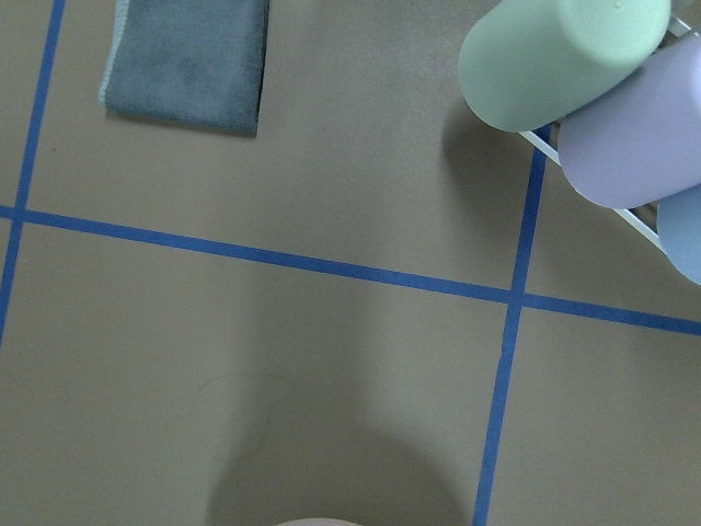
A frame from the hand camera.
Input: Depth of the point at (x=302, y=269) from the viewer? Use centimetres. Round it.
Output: Looks like 39 cm.
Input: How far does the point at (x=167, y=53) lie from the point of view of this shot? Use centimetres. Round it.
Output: I'd say 39 cm.
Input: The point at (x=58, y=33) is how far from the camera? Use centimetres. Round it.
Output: It's 41 cm away.
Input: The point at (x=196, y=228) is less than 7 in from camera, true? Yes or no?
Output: no
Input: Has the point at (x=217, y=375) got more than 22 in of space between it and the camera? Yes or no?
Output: no
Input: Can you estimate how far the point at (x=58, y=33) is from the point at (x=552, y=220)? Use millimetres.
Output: I'd say 422 mm.
